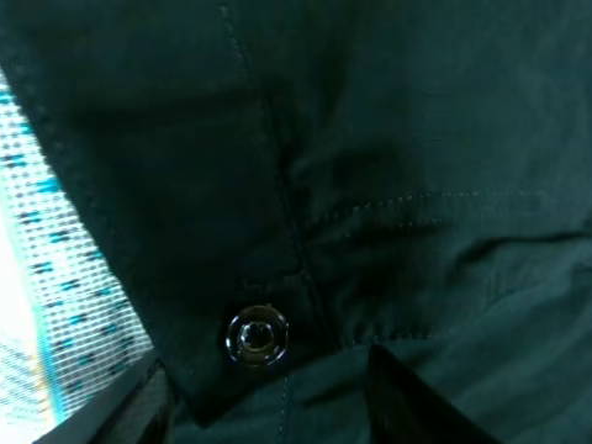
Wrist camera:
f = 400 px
Point (45, 216): more than 7 inches from the lens or not? Format: JSON
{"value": false}
Point (35, 311): less than 4.3 inches from camera? Format: JSON
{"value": true}
What depth does the camera see point (16, 296) at, in inches? Format: JSON
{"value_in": 3.0}
